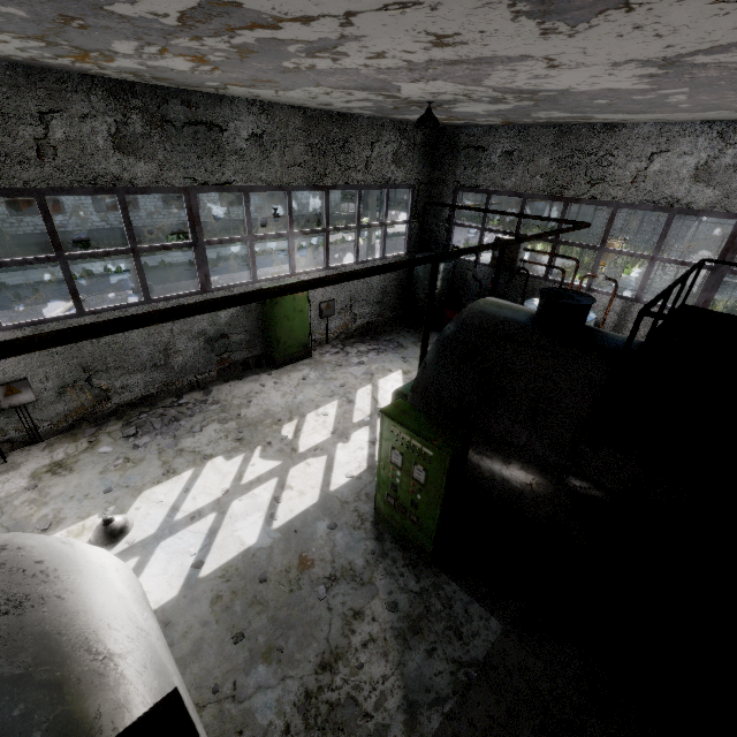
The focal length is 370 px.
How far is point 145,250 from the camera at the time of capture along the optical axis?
8266mm

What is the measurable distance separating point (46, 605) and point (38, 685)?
0.57 meters

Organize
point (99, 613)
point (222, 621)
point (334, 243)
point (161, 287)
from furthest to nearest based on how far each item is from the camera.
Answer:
1. point (334, 243)
2. point (161, 287)
3. point (222, 621)
4. point (99, 613)

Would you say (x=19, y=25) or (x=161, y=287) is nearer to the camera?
(x=19, y=25)

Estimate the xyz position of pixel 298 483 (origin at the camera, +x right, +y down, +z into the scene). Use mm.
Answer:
(-1423, 2341, 7527)

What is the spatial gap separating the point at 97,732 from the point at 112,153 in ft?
29.0

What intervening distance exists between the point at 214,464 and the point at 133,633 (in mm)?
5331

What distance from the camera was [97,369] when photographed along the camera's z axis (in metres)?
8.46

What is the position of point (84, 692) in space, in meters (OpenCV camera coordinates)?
(-1.63, 1.87, 2.12)

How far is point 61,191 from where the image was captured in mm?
6949

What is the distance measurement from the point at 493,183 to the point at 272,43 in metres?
9.98

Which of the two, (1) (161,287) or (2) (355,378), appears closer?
(2) (355,378)

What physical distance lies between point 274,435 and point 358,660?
16.2 feet

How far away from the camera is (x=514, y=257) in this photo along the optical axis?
1215cm

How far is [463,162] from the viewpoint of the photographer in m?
12.8

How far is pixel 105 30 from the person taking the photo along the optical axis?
404cm

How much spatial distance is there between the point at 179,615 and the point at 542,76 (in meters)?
9.15

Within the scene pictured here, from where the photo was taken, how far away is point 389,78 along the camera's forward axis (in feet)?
18.7

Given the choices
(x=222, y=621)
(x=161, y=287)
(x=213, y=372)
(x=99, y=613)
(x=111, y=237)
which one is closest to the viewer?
(x=99, y=613)

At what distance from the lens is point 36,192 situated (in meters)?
6.72

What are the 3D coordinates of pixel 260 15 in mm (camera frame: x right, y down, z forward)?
(-984, -3225, 3367)

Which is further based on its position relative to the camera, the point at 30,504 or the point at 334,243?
the point at 334,243

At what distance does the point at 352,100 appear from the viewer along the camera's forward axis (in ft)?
26.5
